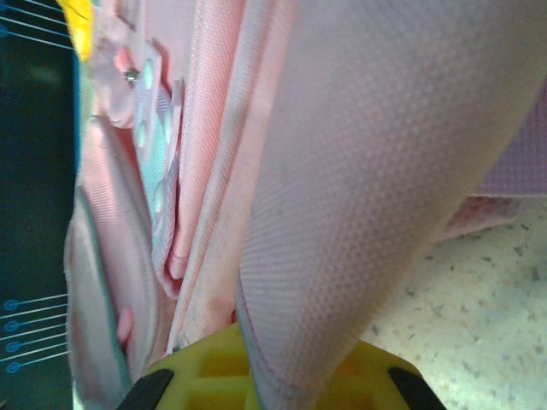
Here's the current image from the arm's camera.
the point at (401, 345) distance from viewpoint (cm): 14.5
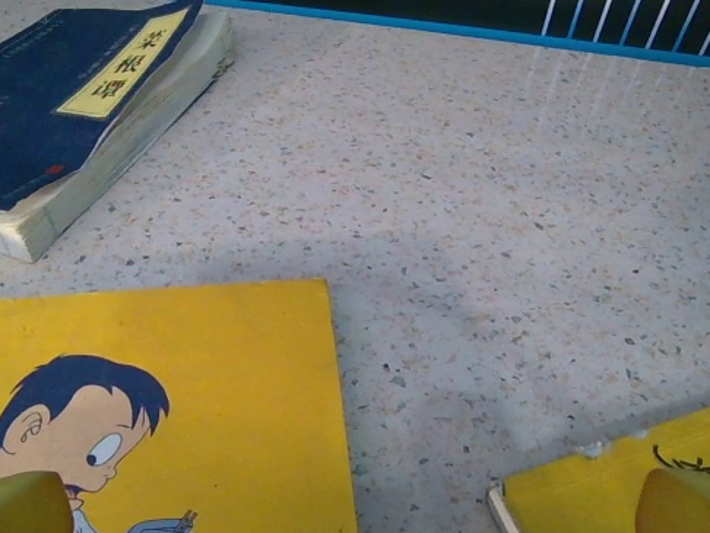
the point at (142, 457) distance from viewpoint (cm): 15.8
